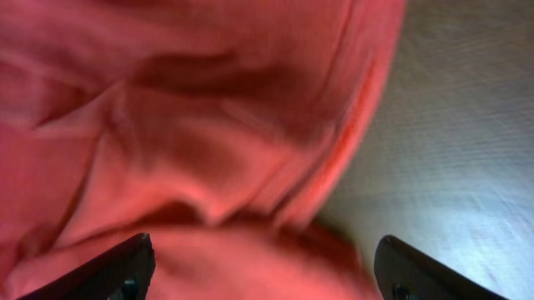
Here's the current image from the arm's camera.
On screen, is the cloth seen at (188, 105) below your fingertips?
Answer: No.
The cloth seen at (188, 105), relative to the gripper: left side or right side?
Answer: It's left for the cloth seen at (188, 105).
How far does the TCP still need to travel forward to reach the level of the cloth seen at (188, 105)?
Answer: 7.5 cm ahead.
